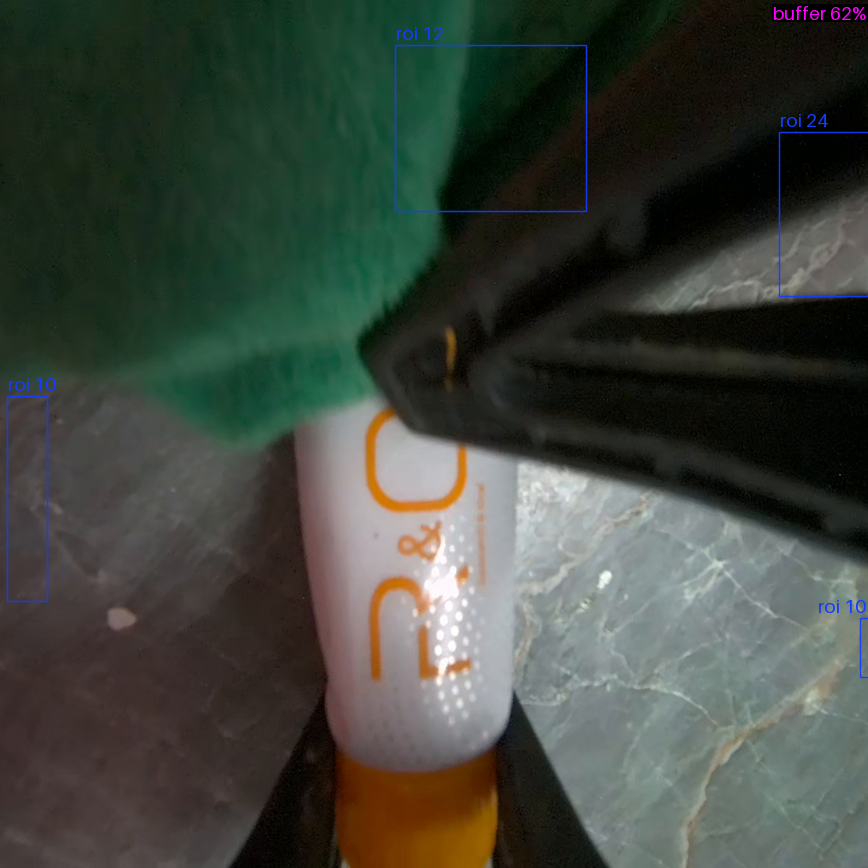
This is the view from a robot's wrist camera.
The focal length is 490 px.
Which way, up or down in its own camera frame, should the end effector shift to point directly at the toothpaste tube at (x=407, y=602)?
Move up in the image.
